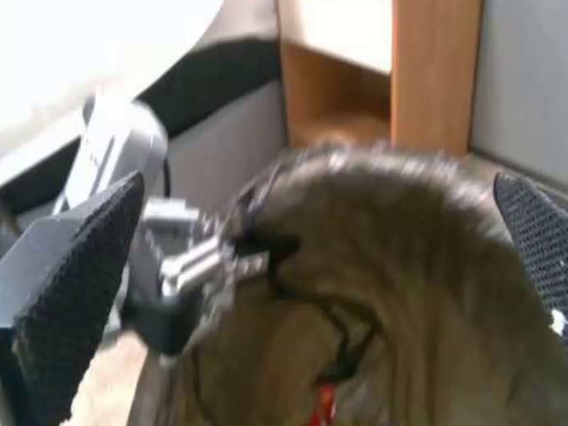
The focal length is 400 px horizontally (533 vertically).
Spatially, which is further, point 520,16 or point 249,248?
point 520,16

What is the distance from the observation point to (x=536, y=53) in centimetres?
89.1

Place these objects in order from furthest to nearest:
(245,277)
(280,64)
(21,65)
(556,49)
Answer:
(280,64) → (556,49) → (21,65) → (245,277)

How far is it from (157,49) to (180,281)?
690 mm

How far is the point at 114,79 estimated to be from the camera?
0.790 meters

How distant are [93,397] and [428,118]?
80.7cm

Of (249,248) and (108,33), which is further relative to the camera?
(108,33)

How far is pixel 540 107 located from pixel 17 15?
1.107 m

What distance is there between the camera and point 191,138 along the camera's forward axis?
0.955m

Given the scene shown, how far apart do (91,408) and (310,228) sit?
62.3cm

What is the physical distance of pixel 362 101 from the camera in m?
1.249

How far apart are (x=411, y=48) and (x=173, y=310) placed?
0.715 metres

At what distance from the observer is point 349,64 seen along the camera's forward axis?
3.985 feet

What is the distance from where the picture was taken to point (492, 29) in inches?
37.35

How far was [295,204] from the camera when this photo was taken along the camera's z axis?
27.0cm

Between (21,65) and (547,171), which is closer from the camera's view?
(21,65)

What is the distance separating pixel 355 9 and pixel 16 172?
2.332 ft

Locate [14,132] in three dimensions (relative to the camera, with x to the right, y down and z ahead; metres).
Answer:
(-0.499, -0.113, 0.724)

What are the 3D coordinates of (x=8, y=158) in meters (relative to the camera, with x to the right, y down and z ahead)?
(-0.516, -0.077, 0.735)

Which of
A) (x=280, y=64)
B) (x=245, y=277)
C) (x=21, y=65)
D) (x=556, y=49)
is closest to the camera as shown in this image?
(x=245, y=277)

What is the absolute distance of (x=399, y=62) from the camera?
0.775m

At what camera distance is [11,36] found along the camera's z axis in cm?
66.9

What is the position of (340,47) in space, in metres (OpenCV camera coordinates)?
(0.127, -0.281, 0.885)
